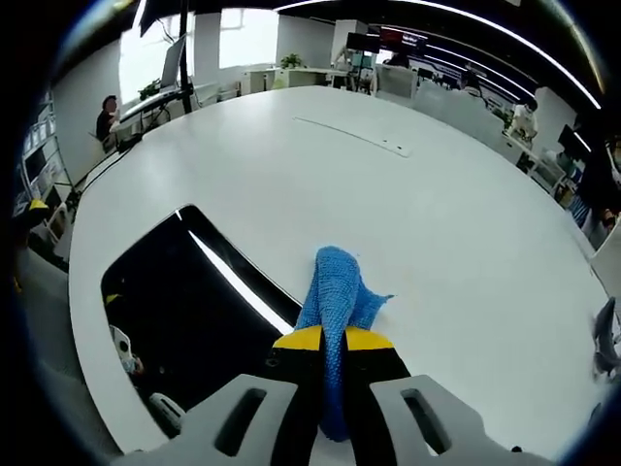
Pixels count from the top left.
Give the 3D distance separating pixel (355,274) and pixel (304,70).
The distance of pixel (355,274) from pixel (304,70) is about 3.949 m.
Based on this photo, what's the distance between pixel (310,88) and pixel (331,96)?
Straight-line distance, pixel (310,88) to pixel (331,96): 0.240 m.
Determine whether pixel (225,156) is positioned at a distance of less than 0.1 m from the camera. Yes or no?
no
What is the distance between pixel (225,156) and pixel (254,86), measured point to point?
The estimated distance from pixel (254,86) to pixel (225,156) is 4.531 m.
From the camera, how far is pixel (331,96)?
Pixel (331,96) is at a depth of 0.689 m.
Which is the more distant of pixel (355,274) and pixel (254,86)?
Depth comparison of pixel (355,274) and pixel (254,86): the farther is pixel (254,86).
From where the camera sits, does pixel (357,82) lie nearer than pixel (310,88)? Yes or no?
no
Give me the range from the camera to pixel (304,70).
The distance between the lens and pixel (304,70) is 2.736 m.
